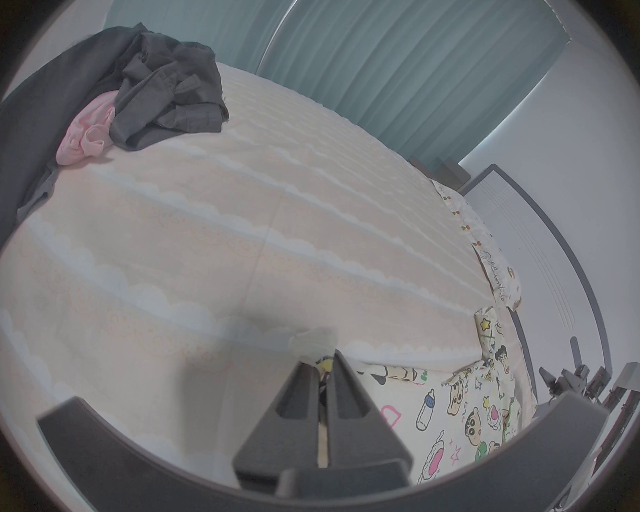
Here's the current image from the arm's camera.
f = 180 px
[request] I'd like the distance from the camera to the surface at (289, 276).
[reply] About 131 mm
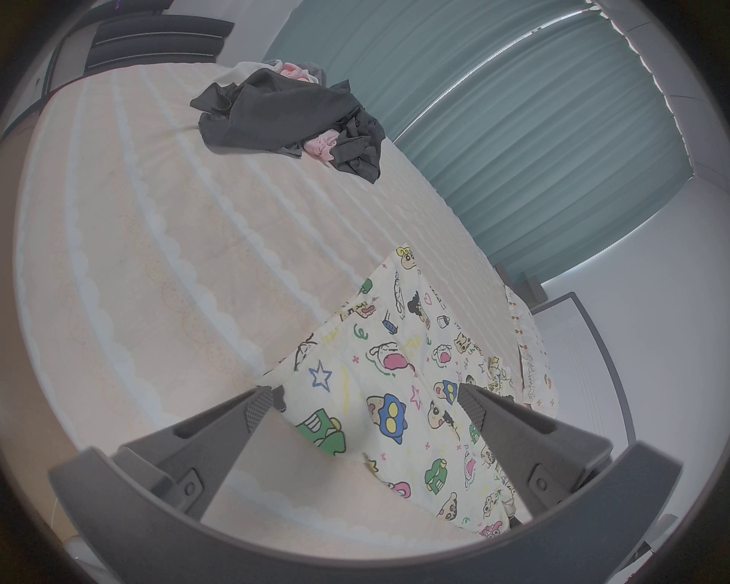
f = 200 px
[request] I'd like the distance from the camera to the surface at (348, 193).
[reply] About 352 mm
